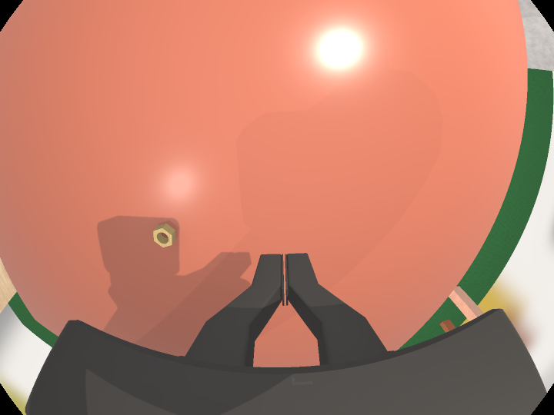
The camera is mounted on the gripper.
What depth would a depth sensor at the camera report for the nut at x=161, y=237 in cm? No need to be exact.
12cm
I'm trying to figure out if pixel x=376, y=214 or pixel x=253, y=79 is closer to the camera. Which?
Pixel x=253, y=79
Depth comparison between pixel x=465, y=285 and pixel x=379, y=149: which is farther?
Pixel x=465, y=285
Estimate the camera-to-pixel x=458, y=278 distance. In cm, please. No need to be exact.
20cm
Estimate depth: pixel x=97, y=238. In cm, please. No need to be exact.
11cm
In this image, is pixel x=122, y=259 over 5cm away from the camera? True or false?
True
